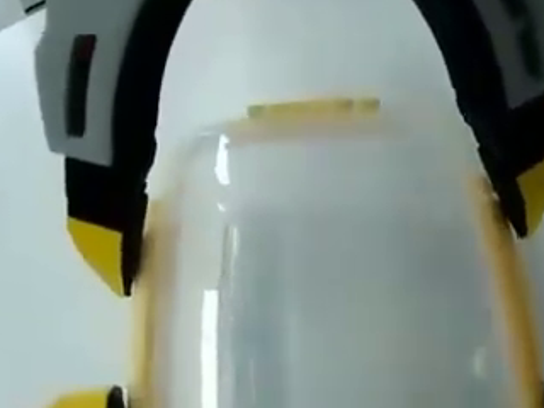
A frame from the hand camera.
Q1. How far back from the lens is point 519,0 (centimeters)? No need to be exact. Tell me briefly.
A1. Looks like 6 cm.

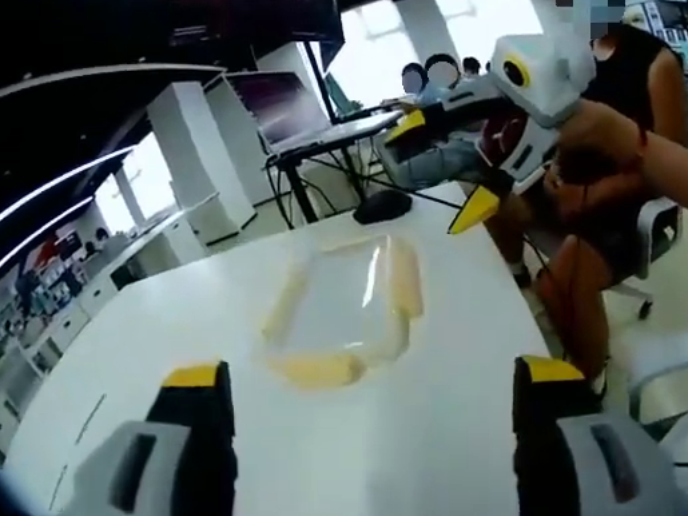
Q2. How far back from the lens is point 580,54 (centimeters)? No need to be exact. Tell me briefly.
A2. Looks like 10 cm.

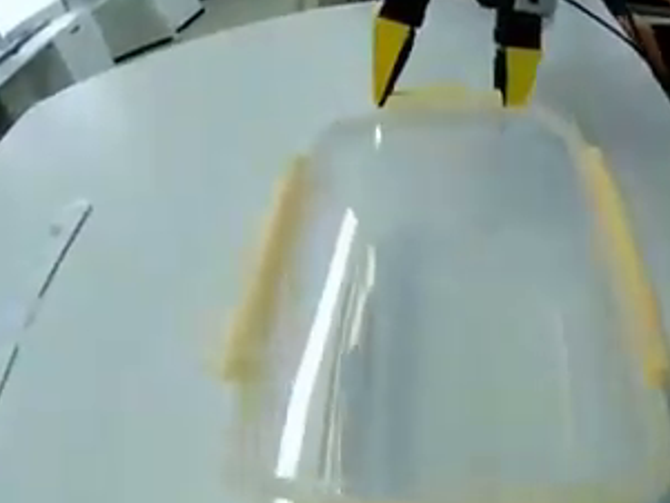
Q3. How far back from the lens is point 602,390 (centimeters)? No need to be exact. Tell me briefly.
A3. Looks like 19 cm.

